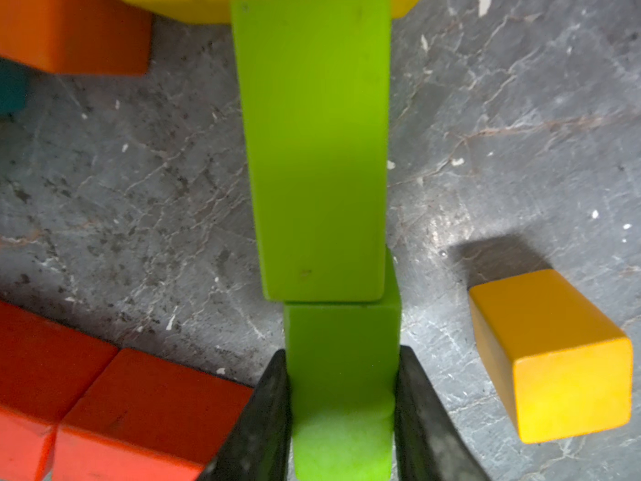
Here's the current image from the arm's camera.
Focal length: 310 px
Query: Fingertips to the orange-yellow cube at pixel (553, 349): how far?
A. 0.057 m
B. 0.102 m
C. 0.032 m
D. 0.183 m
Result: A
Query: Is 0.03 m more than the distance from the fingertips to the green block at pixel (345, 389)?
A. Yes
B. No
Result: A
